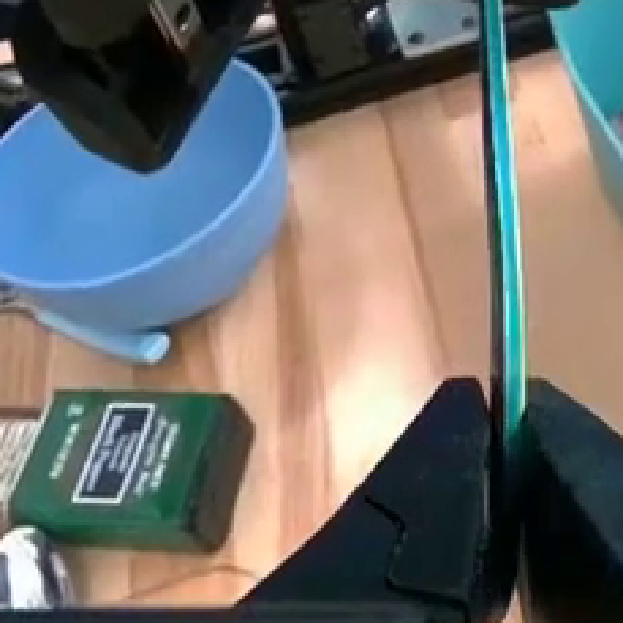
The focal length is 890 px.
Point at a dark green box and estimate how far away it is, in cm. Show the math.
Location: (131, 477)
Endpoints: (27, 463), (239, 474)
Span in the image = √((239 - 27)² + (474 - 463)²) = 212 px
True span ≈ 8.5 cm
Depth = focal length · true span / span in the image = 890 · 8.5 / 212 = 35.7 cm
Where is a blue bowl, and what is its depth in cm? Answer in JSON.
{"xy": [93, 246], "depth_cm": 43.5}
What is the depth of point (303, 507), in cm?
34.5
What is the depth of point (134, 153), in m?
0.17
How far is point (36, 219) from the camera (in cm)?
42.1
